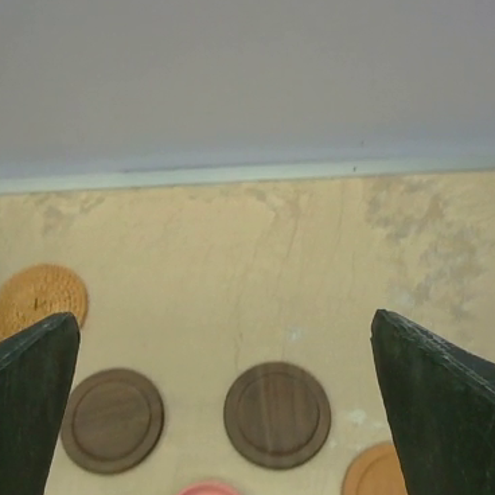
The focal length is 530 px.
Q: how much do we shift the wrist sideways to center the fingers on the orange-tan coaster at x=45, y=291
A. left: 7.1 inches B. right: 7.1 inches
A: A.
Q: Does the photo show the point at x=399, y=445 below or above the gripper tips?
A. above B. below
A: B.
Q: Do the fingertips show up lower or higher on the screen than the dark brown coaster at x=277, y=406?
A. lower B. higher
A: B.
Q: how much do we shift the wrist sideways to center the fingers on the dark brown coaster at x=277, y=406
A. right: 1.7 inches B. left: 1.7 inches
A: A.
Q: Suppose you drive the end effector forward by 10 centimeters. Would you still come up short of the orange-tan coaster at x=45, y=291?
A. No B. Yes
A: B.
